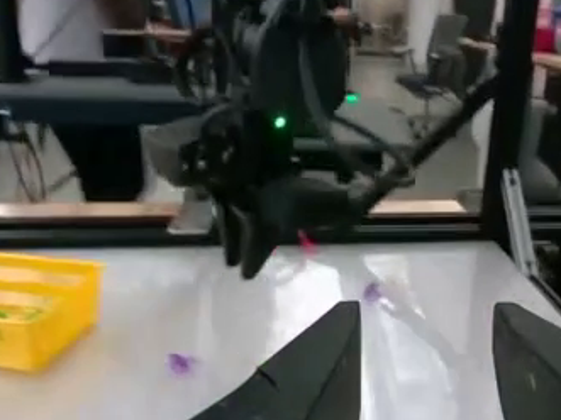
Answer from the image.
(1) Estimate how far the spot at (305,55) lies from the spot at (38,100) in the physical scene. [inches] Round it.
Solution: 33 inches
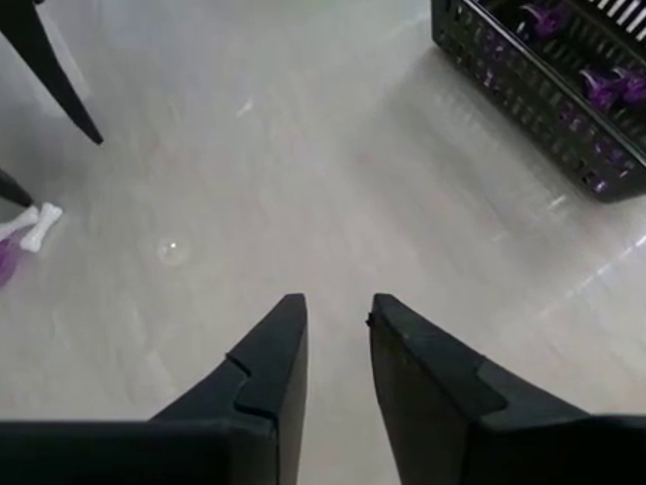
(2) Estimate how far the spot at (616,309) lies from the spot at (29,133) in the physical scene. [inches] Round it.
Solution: 12 inches
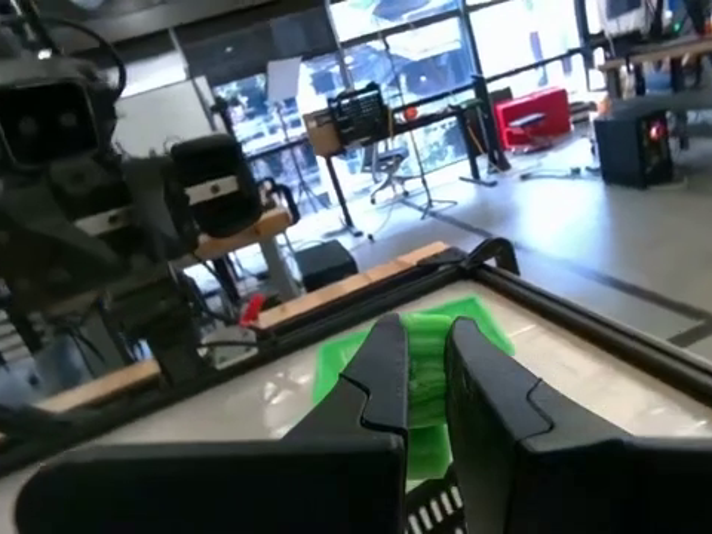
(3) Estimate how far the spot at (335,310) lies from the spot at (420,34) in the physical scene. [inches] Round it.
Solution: 179 inches
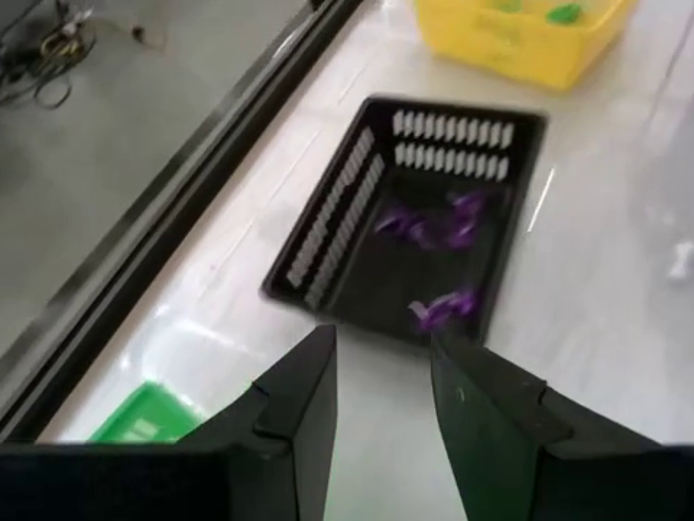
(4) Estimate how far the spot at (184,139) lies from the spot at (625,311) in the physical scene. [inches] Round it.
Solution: 72 inches
